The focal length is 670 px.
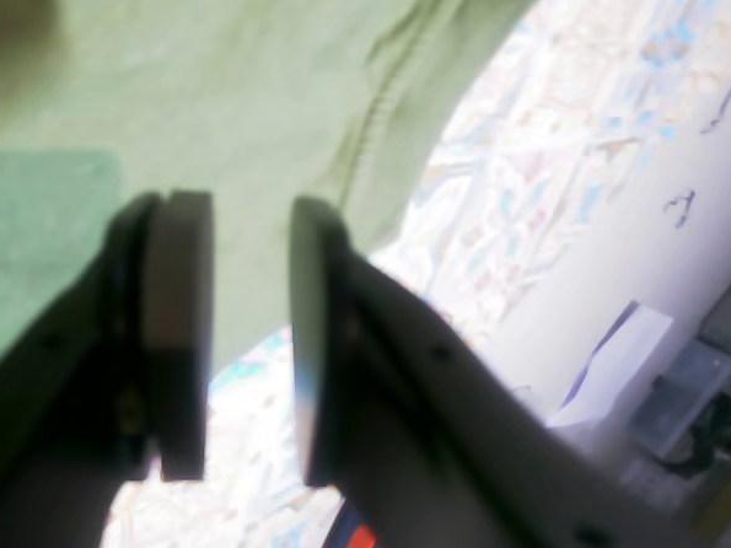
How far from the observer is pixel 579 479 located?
69mm

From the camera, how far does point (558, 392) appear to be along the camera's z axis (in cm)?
63.2

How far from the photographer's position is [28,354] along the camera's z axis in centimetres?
7.5

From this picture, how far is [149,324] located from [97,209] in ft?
0.285

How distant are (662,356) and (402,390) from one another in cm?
92.5

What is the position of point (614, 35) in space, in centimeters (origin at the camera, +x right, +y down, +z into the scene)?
(11.1, -10.9, 33.6)

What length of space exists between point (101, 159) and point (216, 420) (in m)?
0.137

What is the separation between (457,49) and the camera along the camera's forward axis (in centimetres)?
22.5

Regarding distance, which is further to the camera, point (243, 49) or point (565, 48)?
point (565, 48)

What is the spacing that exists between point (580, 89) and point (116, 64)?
0.253 m

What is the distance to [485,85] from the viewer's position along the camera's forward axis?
27.7cm

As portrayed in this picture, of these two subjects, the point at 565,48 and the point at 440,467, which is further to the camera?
the point at 565,48

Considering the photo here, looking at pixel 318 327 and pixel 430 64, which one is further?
pixel 430 64

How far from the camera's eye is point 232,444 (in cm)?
27.5

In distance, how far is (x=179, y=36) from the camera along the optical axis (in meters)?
0.153

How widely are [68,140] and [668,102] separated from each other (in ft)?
1.264

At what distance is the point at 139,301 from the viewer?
8.6 cm

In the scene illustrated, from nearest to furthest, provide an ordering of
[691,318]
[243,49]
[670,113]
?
[243,49] < [670,113] < [691,318]

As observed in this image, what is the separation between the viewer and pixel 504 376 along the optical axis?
19.30 inches

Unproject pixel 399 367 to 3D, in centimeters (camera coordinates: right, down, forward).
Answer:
(0.4, 1.1, 8.1)

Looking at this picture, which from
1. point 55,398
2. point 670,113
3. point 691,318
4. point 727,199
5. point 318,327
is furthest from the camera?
point 691,318

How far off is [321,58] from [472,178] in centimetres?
13.2

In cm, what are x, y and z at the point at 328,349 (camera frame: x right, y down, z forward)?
(-0.5, 1.0, 9.0)
